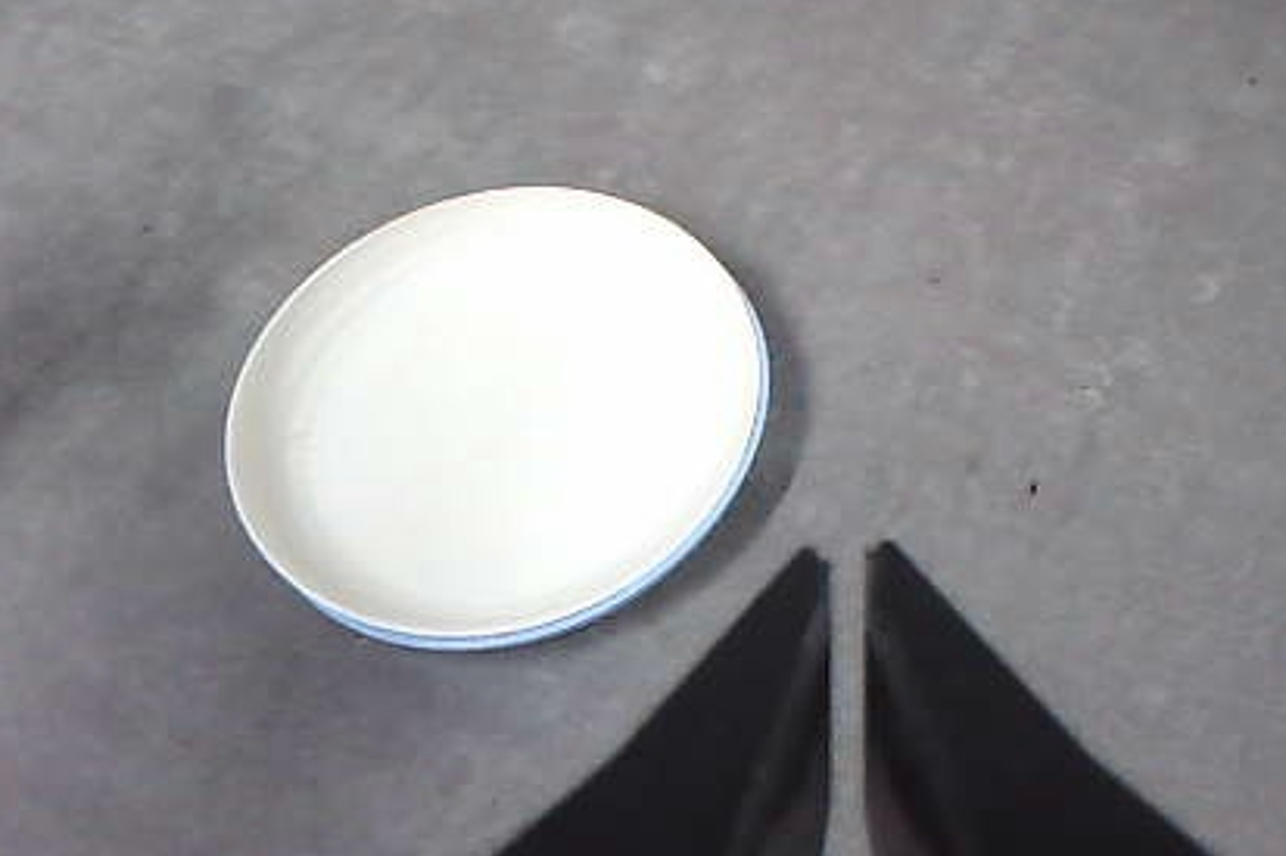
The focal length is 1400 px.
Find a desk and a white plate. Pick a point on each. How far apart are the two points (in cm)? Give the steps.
Desk: pixel (1222, 138), depth ≈ 62.2 cm
White plate: pixel (496, 406), depth ≈ 55.8 cm
Offset across the image ≈ 32.6 cm
Depth offset = 62.2 − 55.8 = 6.4 cm
Total distance = √(offset across the image² + depth offset²) = √(32.6² + 6.4²) = 33.2 cm
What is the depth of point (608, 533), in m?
0.52
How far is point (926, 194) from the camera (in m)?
0.62
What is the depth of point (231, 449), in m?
0.54
